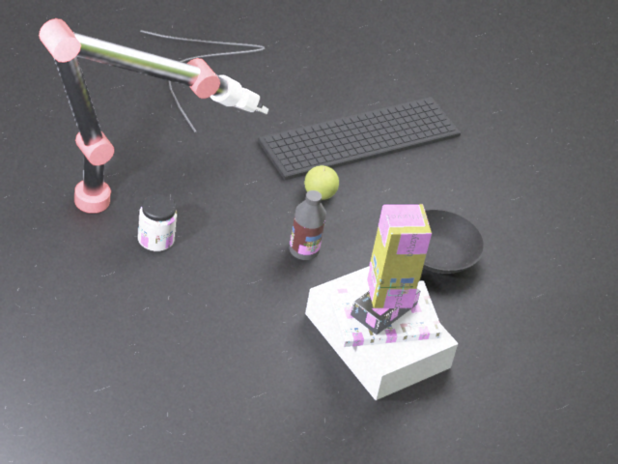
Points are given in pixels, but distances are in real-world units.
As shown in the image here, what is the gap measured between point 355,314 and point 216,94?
0.53 metres

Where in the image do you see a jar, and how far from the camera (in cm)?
(157,222), 298.9 cm

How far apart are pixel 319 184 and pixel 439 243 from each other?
273 mm

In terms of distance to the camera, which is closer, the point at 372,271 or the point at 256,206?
the point at 372,271

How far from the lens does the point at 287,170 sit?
3.24 m

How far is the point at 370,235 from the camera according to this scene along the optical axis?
10.354ft

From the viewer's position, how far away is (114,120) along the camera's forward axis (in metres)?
3.31

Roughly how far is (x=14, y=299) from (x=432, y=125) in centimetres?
102.7

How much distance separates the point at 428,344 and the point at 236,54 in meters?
0.97

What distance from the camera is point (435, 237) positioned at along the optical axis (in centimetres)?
317.0

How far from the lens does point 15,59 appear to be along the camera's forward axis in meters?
3.41

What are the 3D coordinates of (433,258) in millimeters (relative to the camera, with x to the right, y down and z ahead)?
(250, 53, 3126)

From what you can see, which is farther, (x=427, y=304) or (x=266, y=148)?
(x=266, y=148)

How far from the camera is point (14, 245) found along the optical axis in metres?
3.01

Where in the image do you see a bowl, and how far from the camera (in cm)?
(452,243), 316.4 cm

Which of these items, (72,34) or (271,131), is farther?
(271,131)

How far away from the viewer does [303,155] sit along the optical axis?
3.28m

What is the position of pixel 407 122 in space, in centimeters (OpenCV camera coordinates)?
(21.7, -24.0, 340.5)

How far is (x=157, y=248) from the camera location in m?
3.03
